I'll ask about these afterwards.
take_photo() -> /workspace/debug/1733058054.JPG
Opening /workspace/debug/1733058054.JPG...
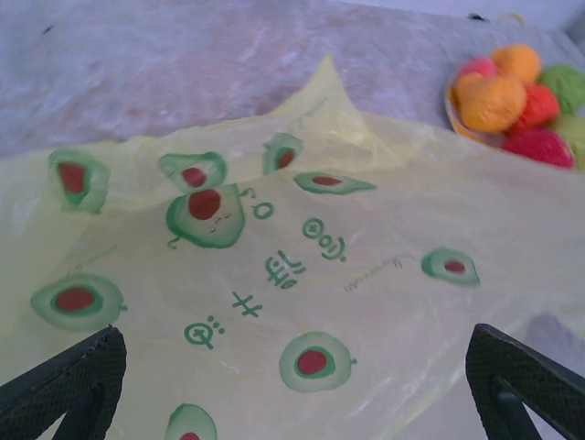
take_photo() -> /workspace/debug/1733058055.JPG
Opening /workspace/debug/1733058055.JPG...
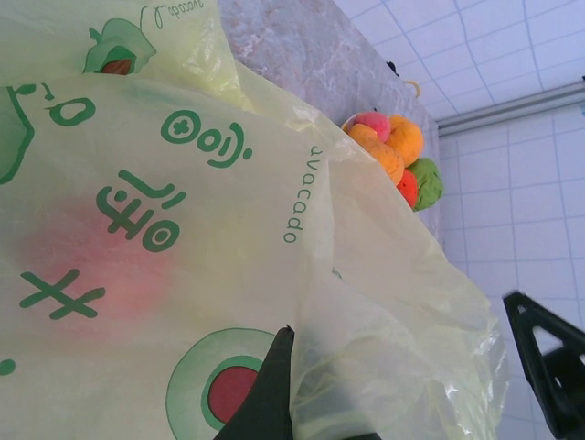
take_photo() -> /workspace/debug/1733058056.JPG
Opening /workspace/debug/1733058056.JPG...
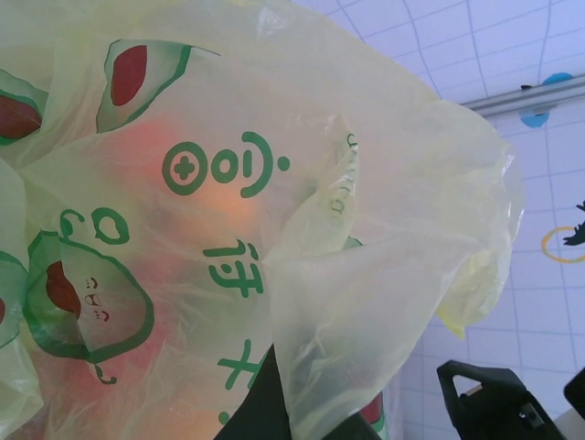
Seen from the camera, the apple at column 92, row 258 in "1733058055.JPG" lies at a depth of 6.3 inches.
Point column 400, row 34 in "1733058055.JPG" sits 21.4 inches from the camera.
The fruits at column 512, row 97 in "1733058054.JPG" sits 15.5 inches from the camera.
